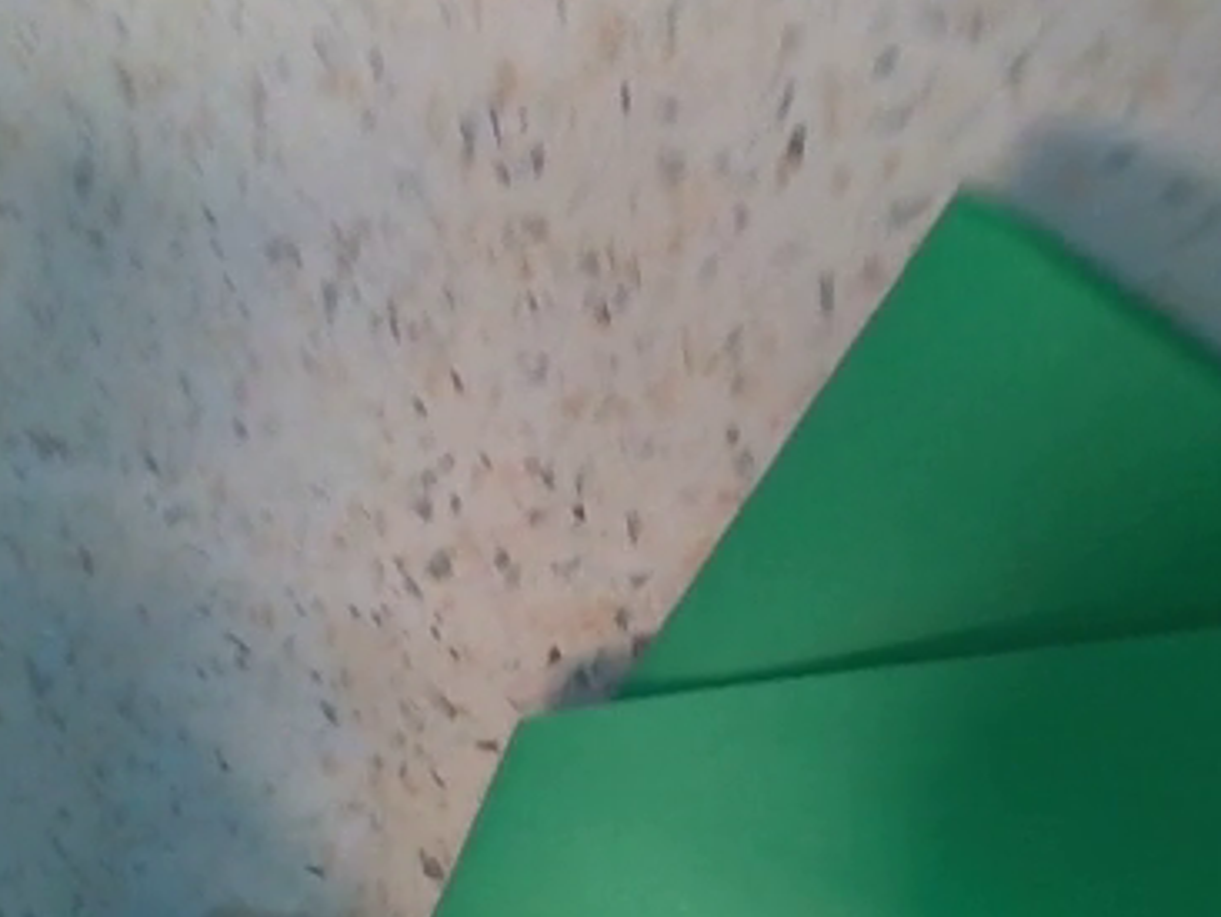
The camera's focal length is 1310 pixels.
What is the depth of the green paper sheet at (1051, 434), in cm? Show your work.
Real size ≈ 3.4 cm
Opposite edges: (1026, 224), (1076, 638)
Size in pixels = √((1076 − 1026)² + (638 − 224)²) = 417 px
Depth = focal length × real size ÷ size in pixels = 1310 × 3.4 ÷ 417 = 10.7 cm
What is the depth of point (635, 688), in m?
0.13
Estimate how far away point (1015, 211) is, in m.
0.11
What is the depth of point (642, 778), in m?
0.13
